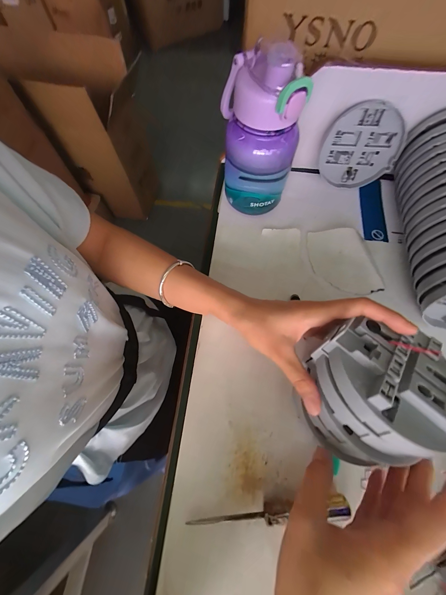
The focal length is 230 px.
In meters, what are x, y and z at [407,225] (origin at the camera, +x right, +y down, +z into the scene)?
(0.241, -0.093, 0.295)

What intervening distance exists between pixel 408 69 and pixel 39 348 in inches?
18.26

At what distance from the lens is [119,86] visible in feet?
3.146

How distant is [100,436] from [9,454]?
0.222 m

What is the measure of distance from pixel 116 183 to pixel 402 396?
1.269m

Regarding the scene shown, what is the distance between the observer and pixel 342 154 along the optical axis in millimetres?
332

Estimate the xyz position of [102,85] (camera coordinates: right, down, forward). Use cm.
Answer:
(-52.5, -92.2, 98.9)

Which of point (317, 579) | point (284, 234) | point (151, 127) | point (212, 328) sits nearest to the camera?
point (317, 579)

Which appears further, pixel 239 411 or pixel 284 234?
pixel 284 234

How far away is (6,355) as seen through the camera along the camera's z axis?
139 millimetres

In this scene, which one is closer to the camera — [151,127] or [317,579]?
[317,579]

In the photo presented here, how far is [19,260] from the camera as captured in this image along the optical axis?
15.0 cm

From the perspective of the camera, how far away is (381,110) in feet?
0.946

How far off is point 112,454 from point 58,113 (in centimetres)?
116.5

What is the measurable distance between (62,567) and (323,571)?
80.4 centimetres

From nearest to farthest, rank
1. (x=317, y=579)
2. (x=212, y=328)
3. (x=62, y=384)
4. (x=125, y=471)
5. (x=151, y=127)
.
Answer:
(x=317, y=579)
(x=62, y=384)
(x=212, y=328)
(x=125, y=471)
(x=151, y=127)

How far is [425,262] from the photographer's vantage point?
25.7 cm

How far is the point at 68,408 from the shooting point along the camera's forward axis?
0.174 meters

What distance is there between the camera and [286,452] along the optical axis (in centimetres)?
23.1

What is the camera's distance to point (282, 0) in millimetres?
269

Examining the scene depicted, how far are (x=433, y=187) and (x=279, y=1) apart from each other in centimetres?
29.0

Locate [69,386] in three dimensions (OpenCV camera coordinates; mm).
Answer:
(-123, 71, 181)

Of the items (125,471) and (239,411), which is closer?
(239,411)
